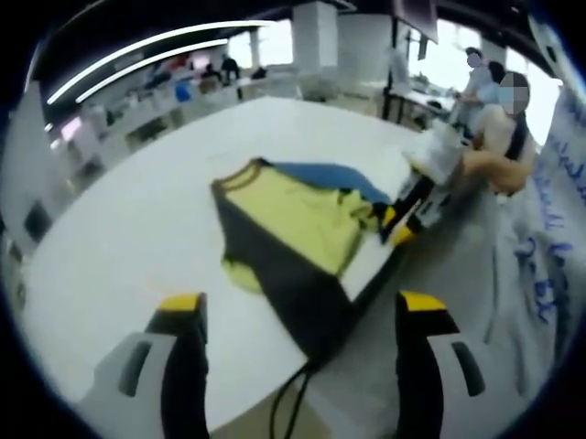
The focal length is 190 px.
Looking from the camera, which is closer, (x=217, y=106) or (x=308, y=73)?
(x=217, y=106)

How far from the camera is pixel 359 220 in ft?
1.096

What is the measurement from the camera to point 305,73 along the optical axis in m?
3.022

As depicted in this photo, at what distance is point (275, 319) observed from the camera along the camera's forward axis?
237mm

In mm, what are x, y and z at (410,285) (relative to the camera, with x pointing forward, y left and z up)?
(263, -177, -113)

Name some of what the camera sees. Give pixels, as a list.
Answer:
- black cable [294,414]

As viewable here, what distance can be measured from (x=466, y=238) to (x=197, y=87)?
254.7 centimetres

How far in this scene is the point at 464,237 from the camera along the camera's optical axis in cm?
30.9

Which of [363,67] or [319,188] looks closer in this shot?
[319,188]

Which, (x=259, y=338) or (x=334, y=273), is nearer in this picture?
(x=259, y=338)

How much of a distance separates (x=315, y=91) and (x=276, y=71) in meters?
1.214

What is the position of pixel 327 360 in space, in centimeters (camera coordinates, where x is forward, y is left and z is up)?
(19.6, -3.4, -18.6)

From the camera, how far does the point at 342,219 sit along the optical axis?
0.327 m

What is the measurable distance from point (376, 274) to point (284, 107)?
0.975m

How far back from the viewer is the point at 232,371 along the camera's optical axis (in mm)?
180

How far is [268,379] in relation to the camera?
177 mm

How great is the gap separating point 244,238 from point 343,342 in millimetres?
226

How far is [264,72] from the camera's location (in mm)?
2411
